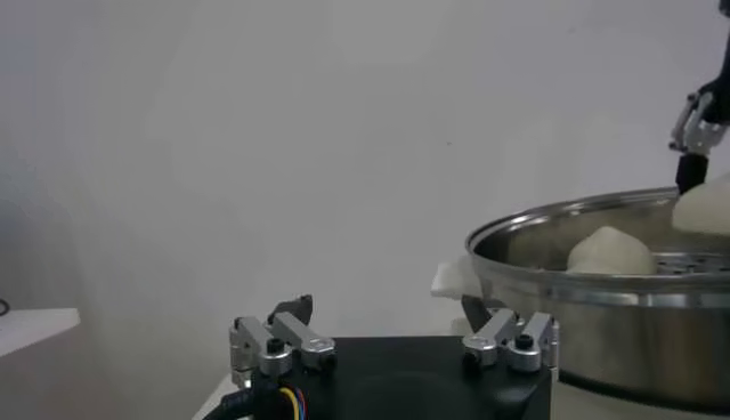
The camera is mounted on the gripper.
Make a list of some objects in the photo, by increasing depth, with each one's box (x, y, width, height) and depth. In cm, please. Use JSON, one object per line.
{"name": "metal steamer pot", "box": [467, 188, 263, 225], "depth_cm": 19.3}
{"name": "white cloth", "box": [431, 255, 51, 45], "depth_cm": 32.1}

